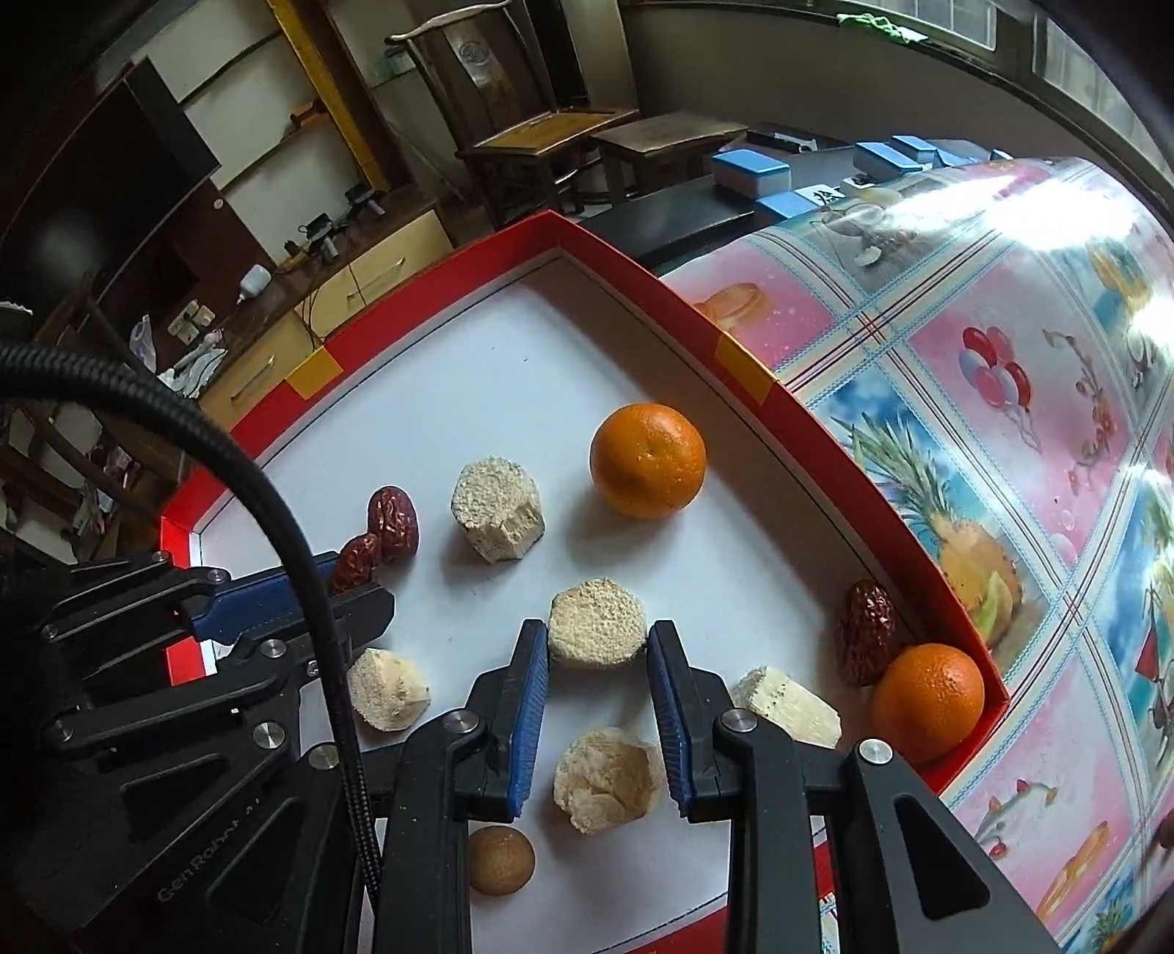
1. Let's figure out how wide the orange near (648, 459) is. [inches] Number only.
1.3
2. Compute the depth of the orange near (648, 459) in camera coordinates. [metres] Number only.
0.119
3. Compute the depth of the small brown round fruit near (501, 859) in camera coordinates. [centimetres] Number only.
9.6
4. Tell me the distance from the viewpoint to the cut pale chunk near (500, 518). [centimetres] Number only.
12.8
